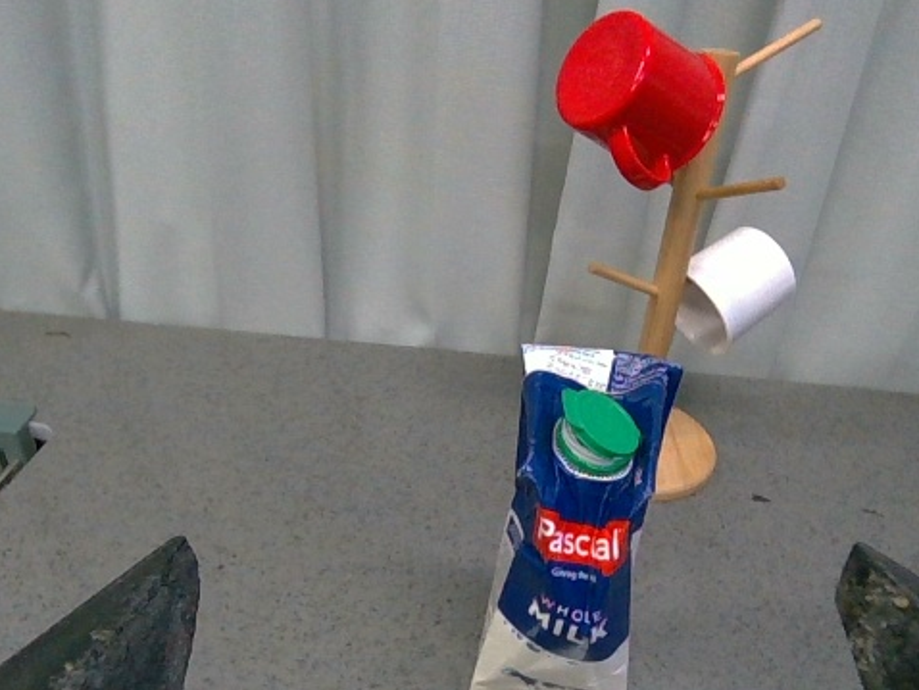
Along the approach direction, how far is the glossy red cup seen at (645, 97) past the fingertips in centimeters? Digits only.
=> 35.1
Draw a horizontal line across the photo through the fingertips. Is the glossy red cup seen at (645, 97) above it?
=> yes
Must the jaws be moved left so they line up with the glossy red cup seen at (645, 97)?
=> no
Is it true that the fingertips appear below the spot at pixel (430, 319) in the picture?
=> yes
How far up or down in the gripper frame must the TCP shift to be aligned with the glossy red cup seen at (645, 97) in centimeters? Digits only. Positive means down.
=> -1.7
